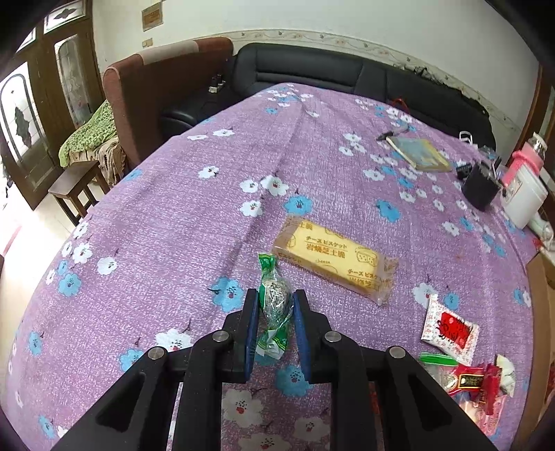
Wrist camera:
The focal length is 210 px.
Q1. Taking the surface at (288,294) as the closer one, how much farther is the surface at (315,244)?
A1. 3.2 cm

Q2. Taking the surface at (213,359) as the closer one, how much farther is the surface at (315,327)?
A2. 2.1 cm

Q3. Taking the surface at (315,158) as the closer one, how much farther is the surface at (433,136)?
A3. 9.1 cm

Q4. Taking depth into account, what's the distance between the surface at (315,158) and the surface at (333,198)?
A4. 6.9 cm

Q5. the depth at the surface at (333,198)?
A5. 18.9 cm

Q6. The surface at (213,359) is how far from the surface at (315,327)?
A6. 4.6 cm

